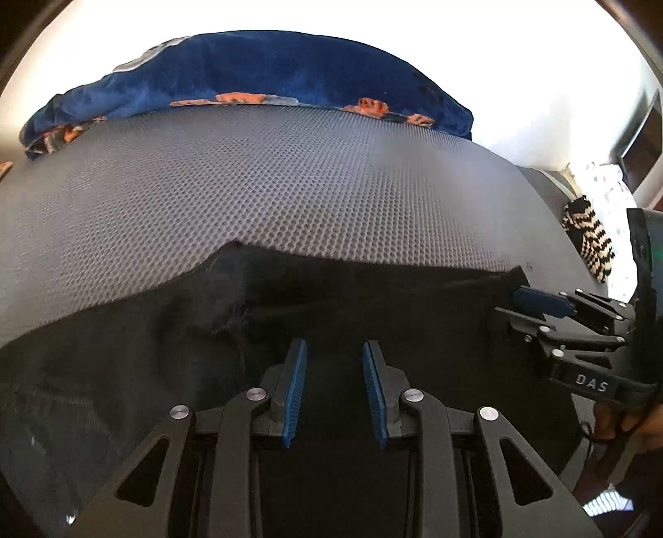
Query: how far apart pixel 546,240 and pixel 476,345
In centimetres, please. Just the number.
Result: 30.8
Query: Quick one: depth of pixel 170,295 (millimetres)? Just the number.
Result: 108
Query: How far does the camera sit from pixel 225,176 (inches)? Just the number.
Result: 7.3
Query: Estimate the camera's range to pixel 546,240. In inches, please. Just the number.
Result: 11.8
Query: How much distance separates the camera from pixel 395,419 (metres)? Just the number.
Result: 0.068
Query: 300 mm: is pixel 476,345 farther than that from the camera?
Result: No
